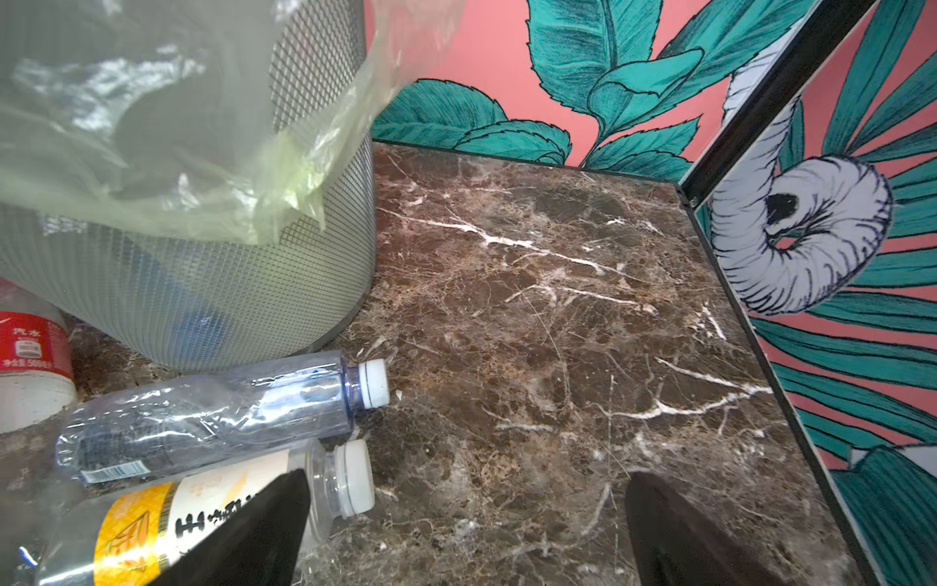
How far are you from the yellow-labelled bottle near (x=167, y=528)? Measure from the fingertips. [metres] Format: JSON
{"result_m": 0.171}

